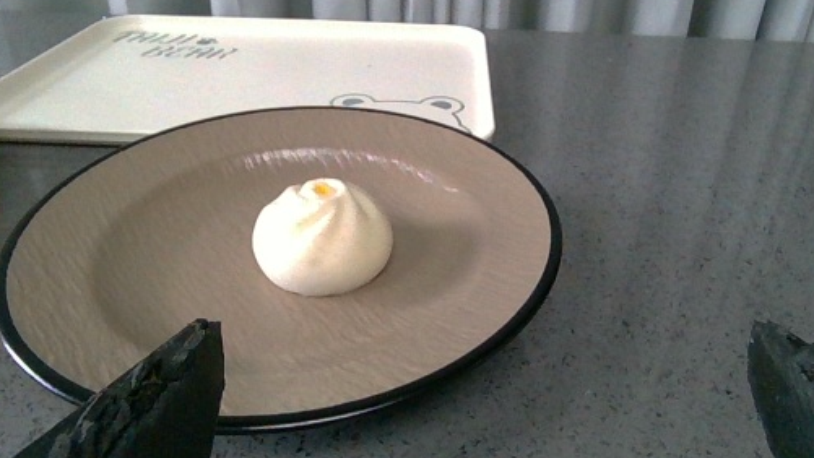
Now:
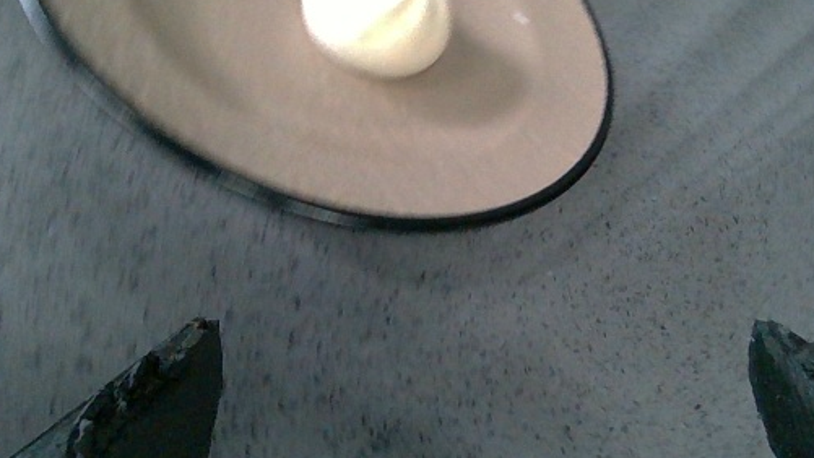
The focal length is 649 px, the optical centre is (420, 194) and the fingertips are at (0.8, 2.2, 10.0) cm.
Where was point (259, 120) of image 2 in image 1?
[248, 371]
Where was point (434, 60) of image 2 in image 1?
[388, 256]
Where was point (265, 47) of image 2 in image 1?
[239, 313]
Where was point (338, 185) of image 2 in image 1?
[328, 392]
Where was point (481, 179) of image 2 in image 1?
[461, 329]
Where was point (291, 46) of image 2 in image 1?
[262, 301]
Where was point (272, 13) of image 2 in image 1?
[237, 284]
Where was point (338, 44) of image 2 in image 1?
[298, 280]
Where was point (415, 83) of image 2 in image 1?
[380, 281]
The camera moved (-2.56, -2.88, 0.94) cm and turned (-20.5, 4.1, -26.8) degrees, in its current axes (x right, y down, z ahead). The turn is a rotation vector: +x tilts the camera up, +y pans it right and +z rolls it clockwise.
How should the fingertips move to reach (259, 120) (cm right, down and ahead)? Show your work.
In image 1: (248, 371)
Lens distortion: small
Corrected for the turn = (248, 371) rotated by (20.5, -4.1, 26.8) degrees = (192, 36)
Disparity in y = 36 - 120 = -84 px
Pixels from centre = 36 - 194 = -158 px
Depth = (focal length · move down - pixels from centre · move ahead) / disparity = (649 · (-2.88) - (-158) · 0.94) / (-84) = (-1869.12 - (-148.52)) / (-84) = -1720.6 / (-84) = 20.5 cm
Right of the camera = (x - centre x) · depth / focal length = (259 - 420) · 20.5 / 649 = -5.1 cm
Down from the camera = (y - centre y) · depth / focal length = (120 - 194) · 20.5 / 649 = -2.3 cm
Offset = (right, down, depth) - fingertips = (-5.1, -2.3, 20.5) - (0.8, 2.2, 10.0) = (-5.9, -4.5, 10.5) cm
Between the fingers? no
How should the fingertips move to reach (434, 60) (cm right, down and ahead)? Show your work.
In image 1: (388, 256)
Lens distortion: small
Corrected for the turn = (388, 256) rotated by (20.5, -4.1, 26.8) degrees = (370, -6)
Disparity in y = -6 - 60 = -66 px
Pixels from centre = -6 - 194 = -200 px
Depth = (focal length · move down - pixels from centre · move ahead) / disparity = (649 · (-2.88) - (-200) · 0.94) / (-66) = (-1869.12 - (-188)) / (-66) = -1681.12 / (-66) = 25.5 cm
Right of the camera = (x - centre x) · depth / focal length = (434 - 420) · 25.5 / 649 = 0.6 cm
Down from the camera = (y - centre y) · depth / focal length = (60 - 194) · 25.5 / 649 = -5.3 cm
Offset = (right, down, depth) - fingertips = (0.6, -5.3, 25.5) - (0.8, 2.2, 10.0) = (-0.2, -7.5, 15.5) cm
Between the fingers? no
